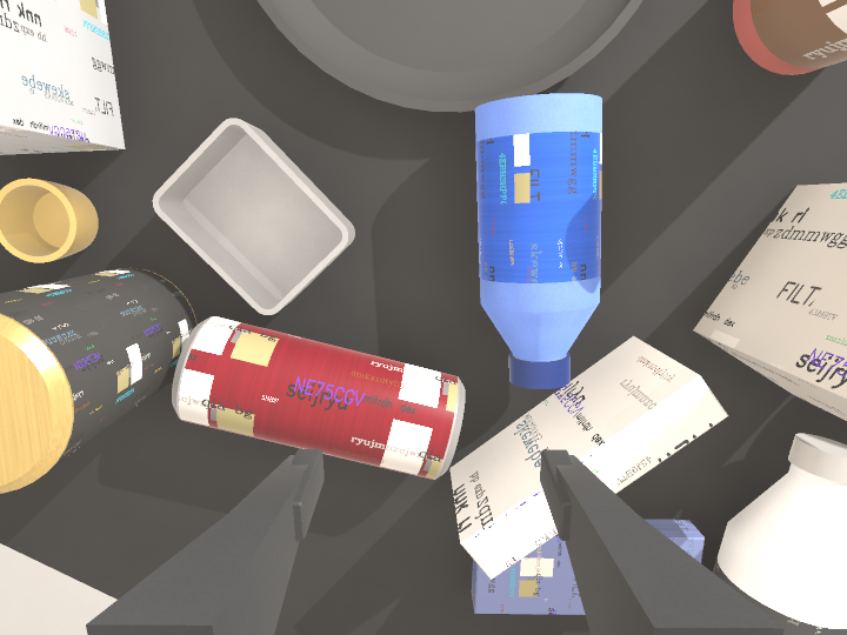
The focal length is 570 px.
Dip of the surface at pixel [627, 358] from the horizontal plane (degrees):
90°
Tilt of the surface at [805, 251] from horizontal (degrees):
90°
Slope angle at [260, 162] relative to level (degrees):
0°
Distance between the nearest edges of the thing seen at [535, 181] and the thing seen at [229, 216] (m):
0.061 meters
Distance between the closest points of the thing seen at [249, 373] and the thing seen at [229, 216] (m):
0.009 meters
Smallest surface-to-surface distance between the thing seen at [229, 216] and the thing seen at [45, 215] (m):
0.040 meters
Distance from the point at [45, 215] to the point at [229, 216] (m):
0.094 meters
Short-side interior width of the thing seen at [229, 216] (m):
0.053 meters
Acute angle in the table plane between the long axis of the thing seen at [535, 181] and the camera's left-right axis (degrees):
87°
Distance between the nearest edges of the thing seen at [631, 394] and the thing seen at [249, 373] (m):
0.013 meters
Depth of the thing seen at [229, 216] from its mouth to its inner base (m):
0.029 meters
